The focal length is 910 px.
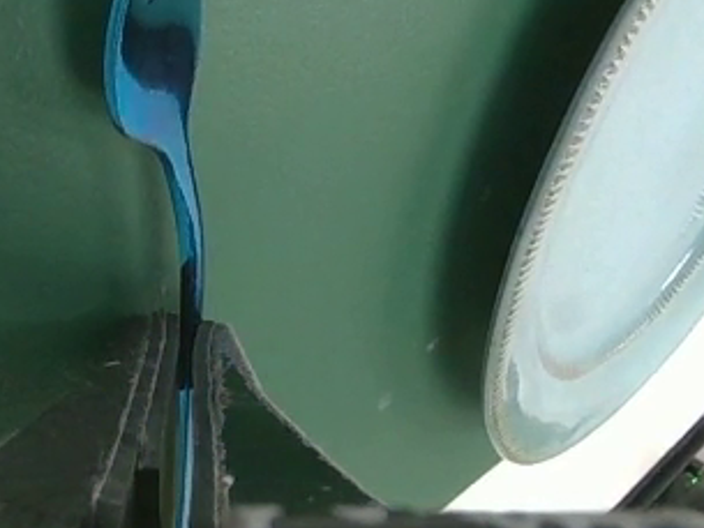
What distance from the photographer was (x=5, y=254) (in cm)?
11.5

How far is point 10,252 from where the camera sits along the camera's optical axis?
115 millimetres

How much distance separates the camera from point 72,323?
0.132 meters

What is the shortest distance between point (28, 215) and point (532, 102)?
129 mm

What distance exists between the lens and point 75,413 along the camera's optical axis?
0.312ft

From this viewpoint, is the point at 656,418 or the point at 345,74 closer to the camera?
the point at 345,74

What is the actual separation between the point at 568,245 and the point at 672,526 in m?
0.222

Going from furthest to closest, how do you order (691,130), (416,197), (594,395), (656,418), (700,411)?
(700,411) → (656,418) → (594,395) → (691,130) → (416,197)

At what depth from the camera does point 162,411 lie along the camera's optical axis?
0.321ft

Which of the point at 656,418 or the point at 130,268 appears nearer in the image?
the point at 130,268

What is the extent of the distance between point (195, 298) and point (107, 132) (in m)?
0.032

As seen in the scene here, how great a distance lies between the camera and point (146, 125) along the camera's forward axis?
0.114 m

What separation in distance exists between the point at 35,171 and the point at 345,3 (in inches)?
2.25

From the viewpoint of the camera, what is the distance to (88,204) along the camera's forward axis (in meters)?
0.122

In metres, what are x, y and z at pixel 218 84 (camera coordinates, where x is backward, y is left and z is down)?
(-0.128, 0.019, -0.026)

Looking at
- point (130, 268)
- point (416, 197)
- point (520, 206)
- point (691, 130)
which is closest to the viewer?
point (130, 268)

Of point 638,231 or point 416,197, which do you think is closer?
point 416,197

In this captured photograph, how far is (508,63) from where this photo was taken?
19.3 centimetres

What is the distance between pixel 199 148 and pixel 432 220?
8.2 centimetres

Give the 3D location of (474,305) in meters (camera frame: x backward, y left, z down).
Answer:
(-0.247, -0.031, 0.011)

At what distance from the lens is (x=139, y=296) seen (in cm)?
14.0

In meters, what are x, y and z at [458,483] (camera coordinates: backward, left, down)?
(-0.319, -0.035, 0.075)
